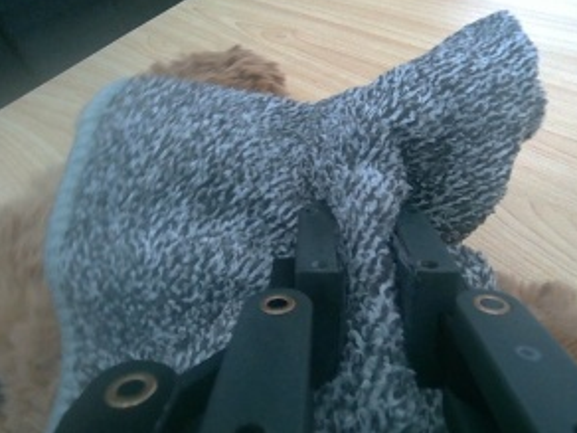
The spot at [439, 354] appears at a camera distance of 75mm.
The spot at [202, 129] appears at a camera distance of 122mm.
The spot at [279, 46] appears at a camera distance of 378mm.
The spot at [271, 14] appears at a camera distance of 420mm.
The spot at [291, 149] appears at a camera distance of 107mm.
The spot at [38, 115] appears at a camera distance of 389mm.
